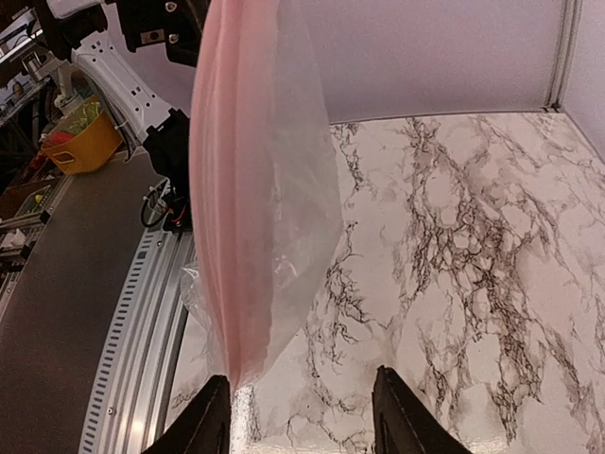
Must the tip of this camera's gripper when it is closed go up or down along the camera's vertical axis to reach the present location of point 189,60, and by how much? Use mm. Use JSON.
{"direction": "up", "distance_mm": 143}

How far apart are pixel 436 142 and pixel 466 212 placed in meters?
0.162

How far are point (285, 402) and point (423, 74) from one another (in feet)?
2.040

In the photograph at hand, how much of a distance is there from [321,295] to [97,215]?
51.9 centimetres

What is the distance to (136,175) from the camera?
66.9cm

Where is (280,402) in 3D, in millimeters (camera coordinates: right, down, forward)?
(-15, 192, 316)

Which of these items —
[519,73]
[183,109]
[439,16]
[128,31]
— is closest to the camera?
[128,31]

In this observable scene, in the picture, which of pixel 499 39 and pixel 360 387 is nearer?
pixel 360 387

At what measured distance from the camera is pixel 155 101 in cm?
44.4

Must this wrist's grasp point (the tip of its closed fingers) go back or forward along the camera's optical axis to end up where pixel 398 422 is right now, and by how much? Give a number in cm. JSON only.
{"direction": "back", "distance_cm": 1.8}

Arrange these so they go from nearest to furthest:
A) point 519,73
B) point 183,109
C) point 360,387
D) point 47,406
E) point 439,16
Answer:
point 360,387, point 47,406, point 439,16, point 519,73, point 183,109

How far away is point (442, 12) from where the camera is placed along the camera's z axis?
474 mm

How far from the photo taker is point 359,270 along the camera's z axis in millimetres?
400

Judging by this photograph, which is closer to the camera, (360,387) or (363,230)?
(360,387)

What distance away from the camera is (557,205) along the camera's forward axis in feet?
1.235

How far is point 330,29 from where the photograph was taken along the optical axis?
0.531 m

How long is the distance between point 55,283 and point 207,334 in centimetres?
38.5

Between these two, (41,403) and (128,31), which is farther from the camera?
(41,403)

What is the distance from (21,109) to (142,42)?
3726 millimetres

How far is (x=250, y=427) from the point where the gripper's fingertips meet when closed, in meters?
0.272

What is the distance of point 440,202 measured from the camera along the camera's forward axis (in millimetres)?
434

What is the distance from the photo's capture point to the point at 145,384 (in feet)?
1.172

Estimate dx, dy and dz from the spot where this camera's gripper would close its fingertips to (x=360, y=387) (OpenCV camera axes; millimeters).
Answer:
(68, 119, 215)

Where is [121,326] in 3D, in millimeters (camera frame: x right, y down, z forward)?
(-258, 152, 422)

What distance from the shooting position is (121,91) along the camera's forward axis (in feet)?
1.351

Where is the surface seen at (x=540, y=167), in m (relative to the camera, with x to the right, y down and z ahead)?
(0.405, -0.093, 0.427)

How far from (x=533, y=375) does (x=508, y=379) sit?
0.106ft
